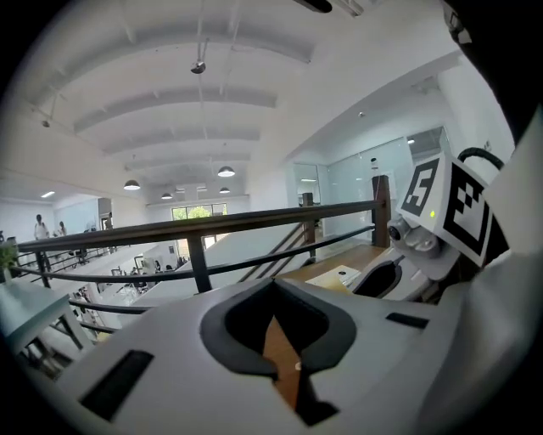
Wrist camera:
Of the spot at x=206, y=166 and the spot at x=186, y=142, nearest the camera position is the spot at x=186, y=142.
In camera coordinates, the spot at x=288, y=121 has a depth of 2.29 metres.
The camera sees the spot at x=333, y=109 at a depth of 1.30 metres.
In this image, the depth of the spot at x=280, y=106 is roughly 2.42 metres.
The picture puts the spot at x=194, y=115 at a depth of 2.43 metres.
